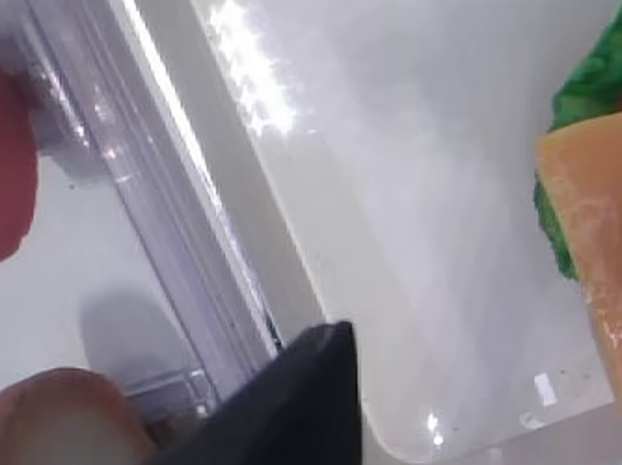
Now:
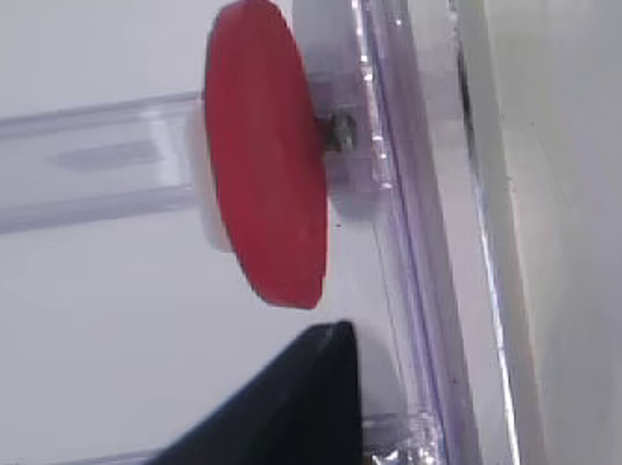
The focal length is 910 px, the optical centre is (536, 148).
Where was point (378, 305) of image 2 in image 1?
[135, 261]
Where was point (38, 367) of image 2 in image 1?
out of view
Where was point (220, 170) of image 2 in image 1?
out of view
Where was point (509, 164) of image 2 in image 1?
[231, 88]
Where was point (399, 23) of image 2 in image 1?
out of view
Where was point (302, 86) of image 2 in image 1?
out of view
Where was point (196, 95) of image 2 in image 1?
out of view
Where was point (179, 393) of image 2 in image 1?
out of view
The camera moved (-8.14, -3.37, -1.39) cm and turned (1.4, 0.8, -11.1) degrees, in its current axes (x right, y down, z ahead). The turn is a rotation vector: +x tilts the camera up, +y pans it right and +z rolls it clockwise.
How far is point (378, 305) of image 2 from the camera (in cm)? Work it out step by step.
Match in image 1: (135, 261)
Lens distortion: small
Corrected for the turn = (135, 261) rotated by (-1.4, -0.8, 11.1) degrees = (102, 203)
Shift in x = 102 − 378 = -276 px
Pixels from centre = 102 − 536 = -434 px
Depth = (focal length × move right − pixels from centre × move ahead) / shift = (910 × (-8.14) − (-434) × (-1.39)) / (-276) = (-7407.4 − 603.26) / (-276) = -8010.66 / (-276) = 29.0 cm
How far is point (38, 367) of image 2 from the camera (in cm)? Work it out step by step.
Match in image 1: out of view, so can't triangulate
Depth ≈ 29.2 cm
